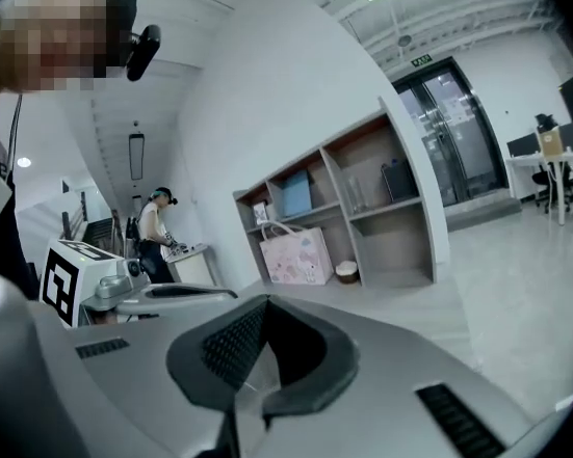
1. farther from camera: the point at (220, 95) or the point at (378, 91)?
point at (220, 95)
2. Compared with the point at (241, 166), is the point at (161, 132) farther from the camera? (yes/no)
yes
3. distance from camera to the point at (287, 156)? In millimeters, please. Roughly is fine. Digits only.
766
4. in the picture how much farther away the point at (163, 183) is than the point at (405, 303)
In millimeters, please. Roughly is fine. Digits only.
2125
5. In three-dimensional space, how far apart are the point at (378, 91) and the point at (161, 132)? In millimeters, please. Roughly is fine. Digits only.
2685
